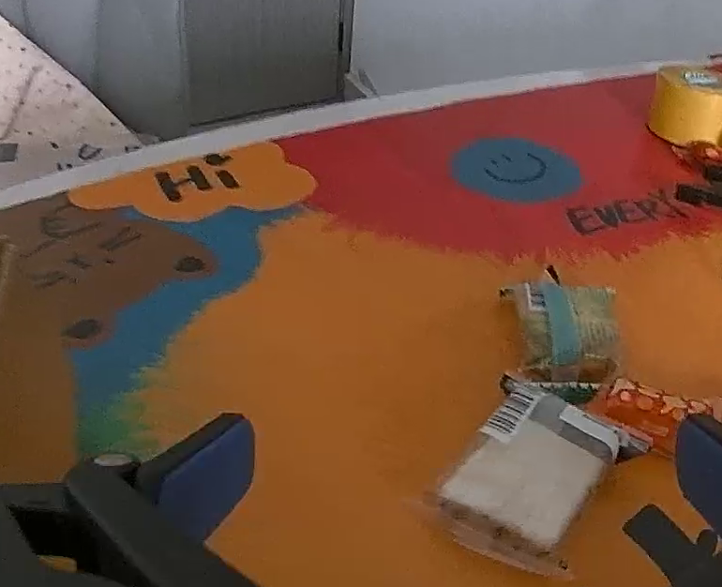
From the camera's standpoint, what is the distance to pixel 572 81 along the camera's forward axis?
0.620 m

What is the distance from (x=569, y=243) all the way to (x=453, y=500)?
21.5 centimetres

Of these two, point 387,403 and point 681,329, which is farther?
point 681,329

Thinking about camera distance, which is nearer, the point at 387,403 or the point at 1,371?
the point at 1,371

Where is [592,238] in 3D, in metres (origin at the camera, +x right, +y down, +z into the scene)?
(0.144, -0.034, 0.420)

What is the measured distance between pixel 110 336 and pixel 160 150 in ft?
0.641

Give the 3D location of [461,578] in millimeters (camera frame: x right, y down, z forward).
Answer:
(36, 109, 251)

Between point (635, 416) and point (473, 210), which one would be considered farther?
point (473, 210)

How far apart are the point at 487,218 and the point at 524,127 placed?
14.1cm

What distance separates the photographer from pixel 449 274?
0.391 metres

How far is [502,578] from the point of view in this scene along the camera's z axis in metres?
0.250

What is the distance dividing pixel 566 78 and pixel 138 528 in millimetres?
633

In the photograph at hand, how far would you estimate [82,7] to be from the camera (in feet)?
2.944

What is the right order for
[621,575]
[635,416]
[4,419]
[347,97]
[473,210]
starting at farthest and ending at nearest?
[347,97], [473,210], [635,416], [621,575], [4,419]

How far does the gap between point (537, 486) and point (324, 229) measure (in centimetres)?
22.0

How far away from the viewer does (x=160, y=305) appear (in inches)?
14.43

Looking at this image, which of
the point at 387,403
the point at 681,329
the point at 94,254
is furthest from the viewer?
the point at 94,254

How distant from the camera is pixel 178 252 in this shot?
0.402m

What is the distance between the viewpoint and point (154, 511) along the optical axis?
85 mm

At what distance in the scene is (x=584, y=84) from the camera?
615 millimetres

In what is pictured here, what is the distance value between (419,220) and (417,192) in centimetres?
3.4

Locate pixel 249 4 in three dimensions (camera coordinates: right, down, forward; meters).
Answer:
(-0.338, -0.814, 1.865)

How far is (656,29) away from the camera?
99.9 centimetres
